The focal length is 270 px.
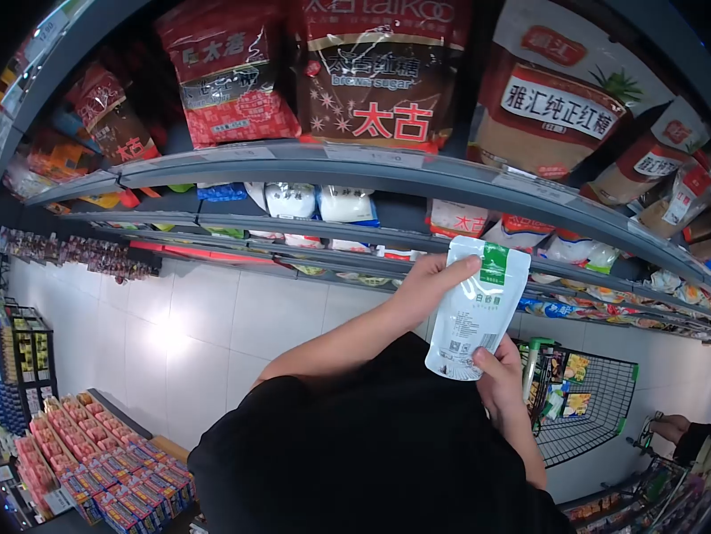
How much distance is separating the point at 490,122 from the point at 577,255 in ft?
1.458

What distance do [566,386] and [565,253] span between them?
989 mm

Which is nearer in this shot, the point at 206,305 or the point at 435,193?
the point at 435,193

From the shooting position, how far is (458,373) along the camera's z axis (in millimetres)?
324

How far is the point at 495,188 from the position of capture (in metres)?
0.265

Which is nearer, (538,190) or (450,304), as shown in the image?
(538,190)

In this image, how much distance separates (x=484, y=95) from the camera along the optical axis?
0.172m

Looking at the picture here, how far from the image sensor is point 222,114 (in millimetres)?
251

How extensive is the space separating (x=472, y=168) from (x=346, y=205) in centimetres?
29.6

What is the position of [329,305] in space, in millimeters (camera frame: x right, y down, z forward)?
(-159, 232, 1619)

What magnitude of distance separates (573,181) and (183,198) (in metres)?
0.828

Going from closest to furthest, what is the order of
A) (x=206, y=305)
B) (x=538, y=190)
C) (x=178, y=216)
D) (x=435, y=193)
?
(x=538, y=190) < (x=435, y=193) < (x=178, y=216) < (x=206, y=305)

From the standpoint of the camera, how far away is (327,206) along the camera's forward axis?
52.6cm

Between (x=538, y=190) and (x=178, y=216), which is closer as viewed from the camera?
(x=538, y=190)

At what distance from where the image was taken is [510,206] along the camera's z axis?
0.286 m

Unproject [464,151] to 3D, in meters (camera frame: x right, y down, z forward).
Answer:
(0.112, -0.122, 0.249)

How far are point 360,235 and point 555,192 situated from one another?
1.247ft

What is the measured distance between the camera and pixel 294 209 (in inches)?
20.88

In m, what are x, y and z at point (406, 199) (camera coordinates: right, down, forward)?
(0.098, -0.133, 0.512)

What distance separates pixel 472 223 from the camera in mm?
476

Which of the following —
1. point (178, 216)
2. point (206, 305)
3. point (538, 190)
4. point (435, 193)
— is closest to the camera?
point (538, 190)

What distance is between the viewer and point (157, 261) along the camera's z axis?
1.721 meters

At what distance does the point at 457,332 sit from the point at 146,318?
2262 mm
